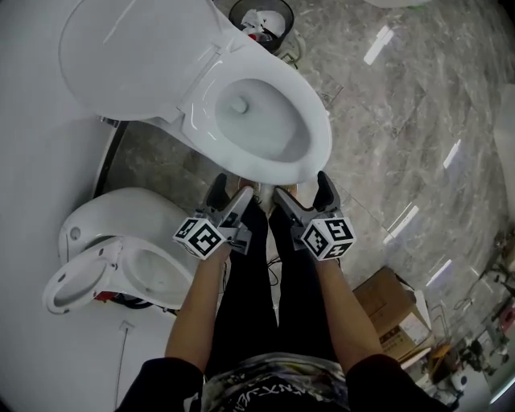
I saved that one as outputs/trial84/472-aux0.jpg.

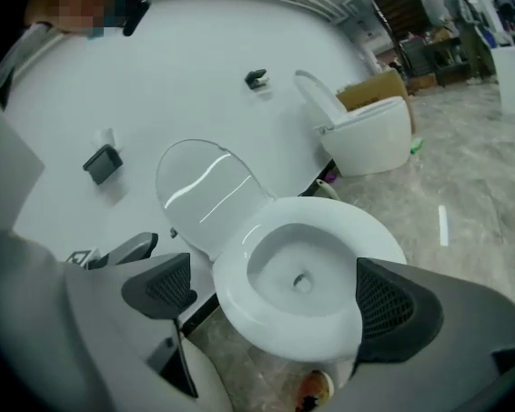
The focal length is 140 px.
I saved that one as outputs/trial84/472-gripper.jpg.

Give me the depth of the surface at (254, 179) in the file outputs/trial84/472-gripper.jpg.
It's roughly 21.8 inches from the lens.

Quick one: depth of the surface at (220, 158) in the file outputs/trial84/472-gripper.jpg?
That's 20.7 inches.

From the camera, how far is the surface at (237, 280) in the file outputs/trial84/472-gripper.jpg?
That's 13.4 inches.

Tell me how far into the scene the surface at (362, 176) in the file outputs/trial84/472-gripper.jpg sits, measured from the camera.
Estimated at 35.7 inches.

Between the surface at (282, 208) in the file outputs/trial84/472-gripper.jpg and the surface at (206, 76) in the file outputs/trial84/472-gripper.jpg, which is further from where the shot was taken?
The surface at (206, 76) in the file outputs/trial84/472-gripper.jpg is further.

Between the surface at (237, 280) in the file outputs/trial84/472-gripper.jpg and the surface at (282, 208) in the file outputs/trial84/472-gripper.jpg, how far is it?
Around 9.7 inches.

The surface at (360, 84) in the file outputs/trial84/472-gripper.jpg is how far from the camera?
Maybe 32.2 inches.

